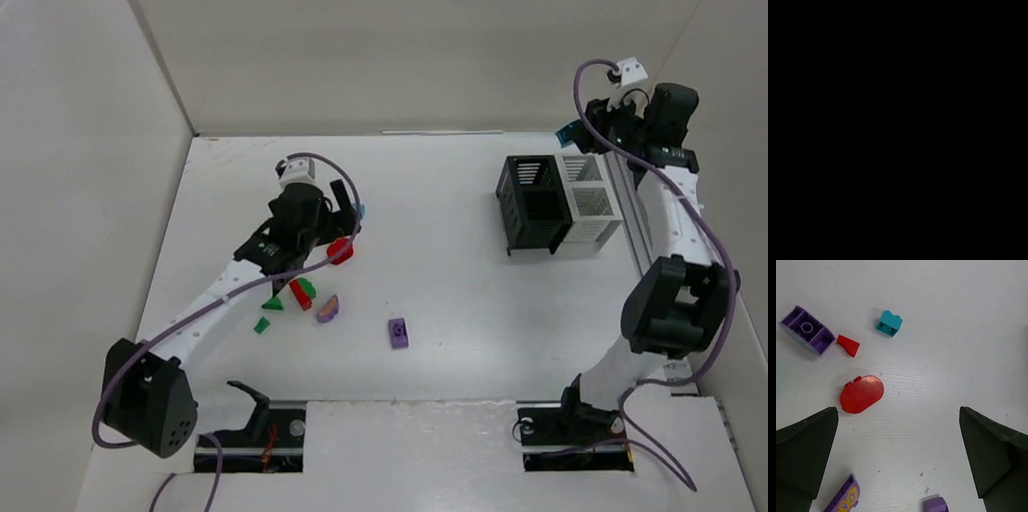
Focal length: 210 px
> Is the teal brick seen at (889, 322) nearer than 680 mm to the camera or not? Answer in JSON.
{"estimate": true}
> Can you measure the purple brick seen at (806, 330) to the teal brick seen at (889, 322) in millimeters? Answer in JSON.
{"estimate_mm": 112}
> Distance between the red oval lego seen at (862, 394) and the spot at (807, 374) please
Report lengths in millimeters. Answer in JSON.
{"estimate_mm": 83}
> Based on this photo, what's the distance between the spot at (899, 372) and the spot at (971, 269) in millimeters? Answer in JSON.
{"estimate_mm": 266}
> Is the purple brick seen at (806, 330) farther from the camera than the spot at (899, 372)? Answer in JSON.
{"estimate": false}
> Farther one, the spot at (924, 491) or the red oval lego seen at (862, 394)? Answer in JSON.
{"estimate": "spot at (924, 491)"}
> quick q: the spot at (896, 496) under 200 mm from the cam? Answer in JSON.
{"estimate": false}
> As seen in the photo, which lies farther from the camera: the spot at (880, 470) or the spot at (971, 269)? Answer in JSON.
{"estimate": "spot at (971, 269)"}
